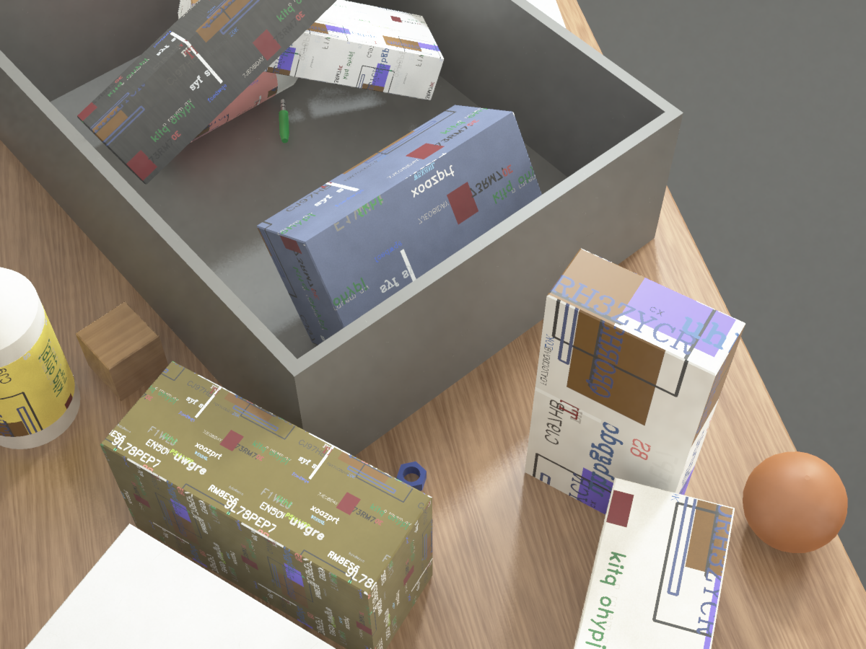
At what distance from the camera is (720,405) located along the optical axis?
760 mm

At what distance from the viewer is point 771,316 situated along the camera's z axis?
1.841 m

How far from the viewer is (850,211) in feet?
6.450

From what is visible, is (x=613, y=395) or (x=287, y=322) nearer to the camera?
(x=613, y=395)

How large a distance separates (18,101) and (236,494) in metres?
0.332

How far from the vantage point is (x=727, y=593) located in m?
0.686

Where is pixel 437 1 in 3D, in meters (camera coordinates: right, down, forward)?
(0.003, -0.236, 0.878)

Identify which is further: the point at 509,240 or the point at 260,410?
the point at 509,240

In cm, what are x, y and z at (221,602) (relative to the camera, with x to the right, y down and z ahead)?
(-10.3, 13.6, 58.8)

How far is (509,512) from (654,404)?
0.148m

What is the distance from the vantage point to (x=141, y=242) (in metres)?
0.730

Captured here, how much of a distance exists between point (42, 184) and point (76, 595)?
1.241 ft

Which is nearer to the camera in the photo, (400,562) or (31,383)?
(400,562)

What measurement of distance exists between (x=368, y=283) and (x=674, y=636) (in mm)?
272

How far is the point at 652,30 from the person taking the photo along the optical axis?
87.69 inches

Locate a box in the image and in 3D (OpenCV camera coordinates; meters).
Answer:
(623, 382), at (0.096, 0.029, 0.606)

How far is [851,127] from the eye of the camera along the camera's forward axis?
6.820 feet

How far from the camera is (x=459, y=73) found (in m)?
0.909
